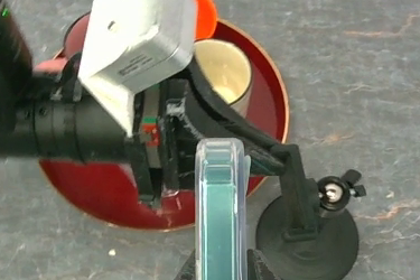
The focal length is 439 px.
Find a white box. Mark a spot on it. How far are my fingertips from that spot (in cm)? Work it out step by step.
Where the fingertips would meet: at (228, 257), depth ≈ 14.9 cm
White box: at (141, 32), depth ≈ 17.9 cm
Ahead = object depth - fingertip depth = 17.9 - 14.9 = 3.0 cm
Right of the fingertips ≈ -3.6 cm
Down from the fingertips ≈ -8.8 cm
Total distance = √(ahead² + right² + down²) = √(3.0² + (-3.6)² + (-8.8)²) = 10.0 cm
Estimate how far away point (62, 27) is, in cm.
58.3
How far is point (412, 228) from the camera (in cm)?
50.1
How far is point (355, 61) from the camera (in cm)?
58.2
